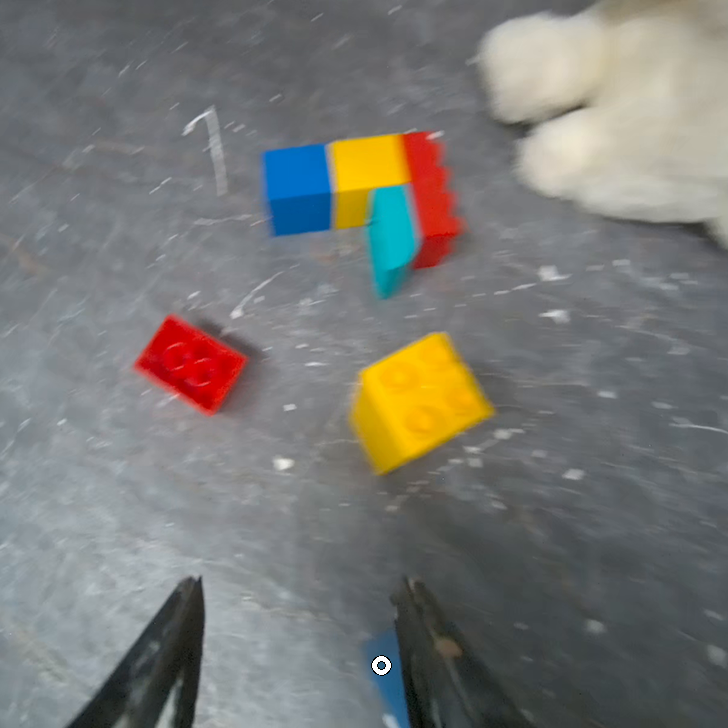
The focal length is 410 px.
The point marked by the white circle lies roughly 11.6 cm from the fingertips.
